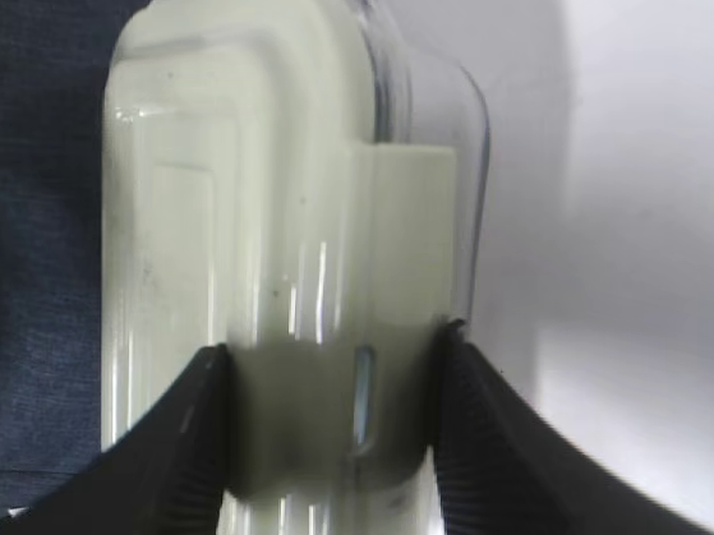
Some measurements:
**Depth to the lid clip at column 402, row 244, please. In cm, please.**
10 centimetres

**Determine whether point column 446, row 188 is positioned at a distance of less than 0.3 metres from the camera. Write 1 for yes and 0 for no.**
1

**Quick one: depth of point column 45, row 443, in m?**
0.21 metres

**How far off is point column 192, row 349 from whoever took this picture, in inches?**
5 inches

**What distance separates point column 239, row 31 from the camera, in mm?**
108 millimetres

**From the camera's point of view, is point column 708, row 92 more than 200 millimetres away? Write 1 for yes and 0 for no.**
0

